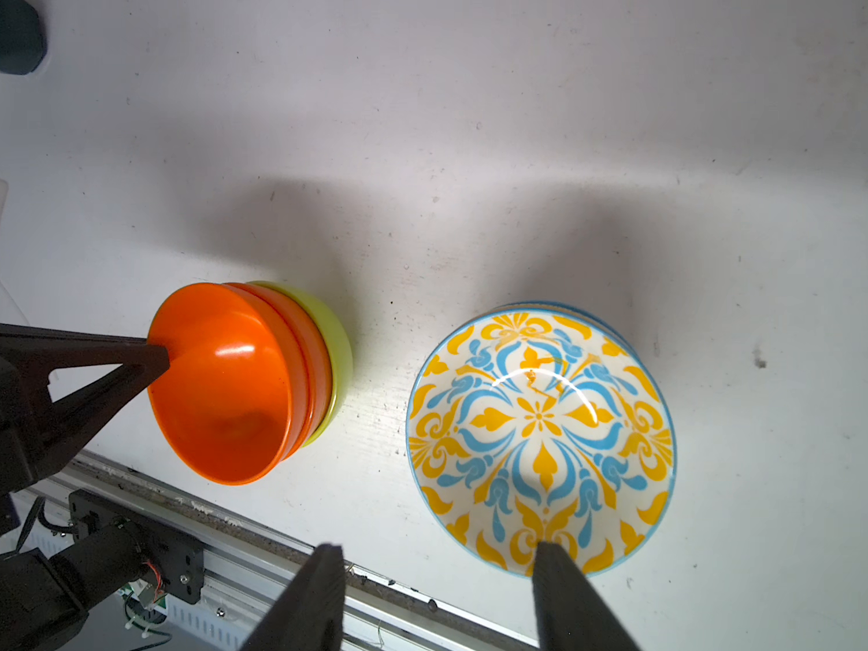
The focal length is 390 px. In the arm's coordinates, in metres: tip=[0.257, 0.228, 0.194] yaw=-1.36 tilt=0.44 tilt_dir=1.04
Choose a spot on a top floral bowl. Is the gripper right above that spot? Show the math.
Top floral bowl: at (541, 420)
Spot straight below the gripper: (517, 398)
Gap right in the image ≈ 0.013 m
Gap up in the image ≈ -0.010 m
Image right, in the arm's axes = (cos(yaw), sin(yaw)) = (cos(-1.36), sin(-1.36)) = (0.209, -0.978)
Image up, in the arm's axes = (-sin(yaw), cos(yaw)) = (0.978, 0.209)
Move = gap right × image right + gap up × image up = 0.013 × (0.209, -0.978) + (-0.010) × (0.978, 0.209) = (-0.007, -0.015) m
New position = tip + move = (0.257, 0.228) + (-0.007, -0.015) = (0.250, 0.213) m
Distance to move = √((-0.007)² + (-0.015)²) = 0.017 m
Lined up (within 0.02 m)? 0.017 < 0.02, so yes
